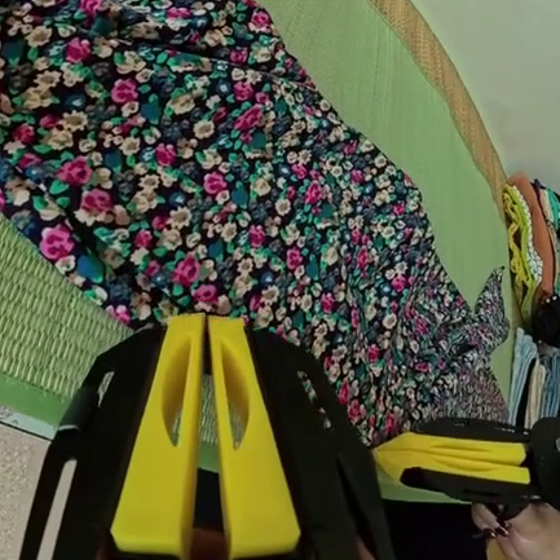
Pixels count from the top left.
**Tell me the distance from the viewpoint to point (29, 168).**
182 mm

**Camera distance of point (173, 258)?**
263 mm

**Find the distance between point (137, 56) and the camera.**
241 mm

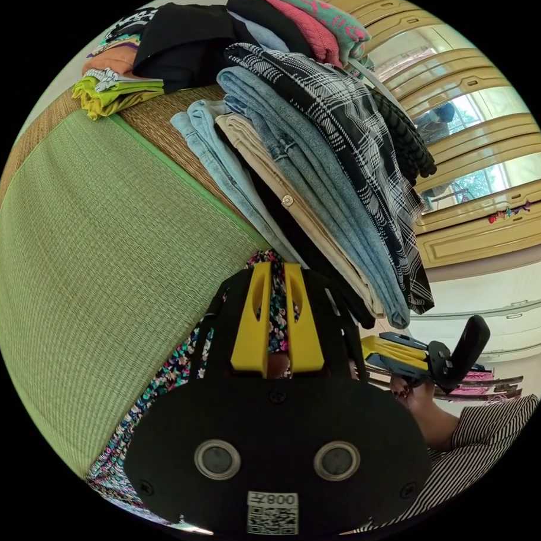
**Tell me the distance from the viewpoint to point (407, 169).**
366 mm

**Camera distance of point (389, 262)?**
167 mm

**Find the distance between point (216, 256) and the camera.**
213 mm

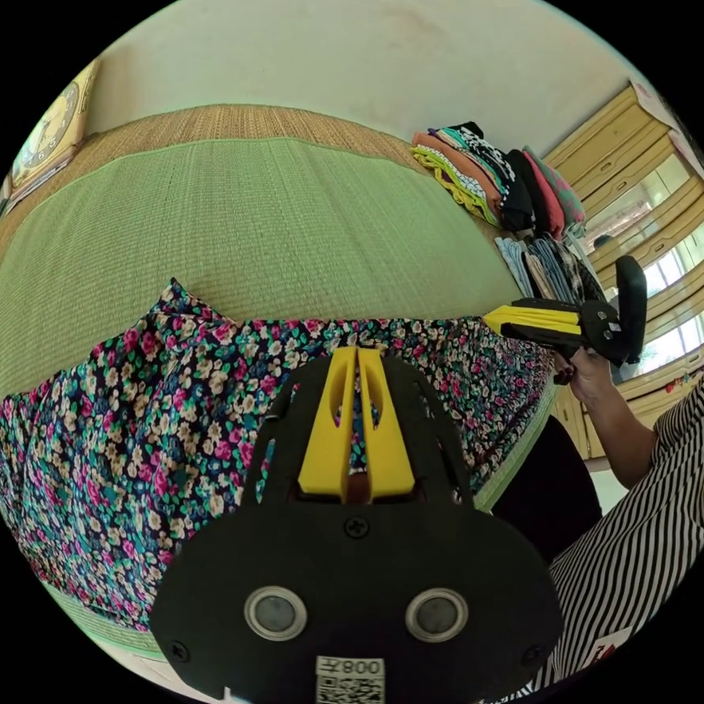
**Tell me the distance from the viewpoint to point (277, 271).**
294 mm

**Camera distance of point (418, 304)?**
377 mm

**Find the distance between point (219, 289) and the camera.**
255 mm

